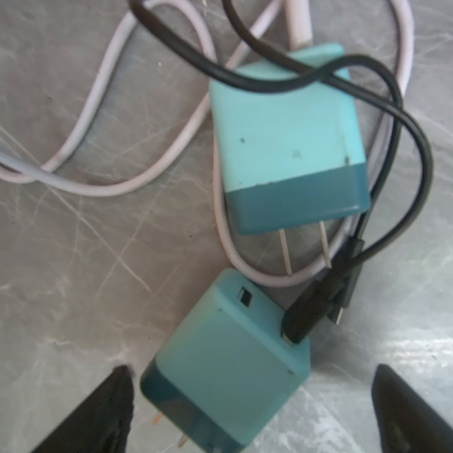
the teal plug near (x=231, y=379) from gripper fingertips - 1 centimeter
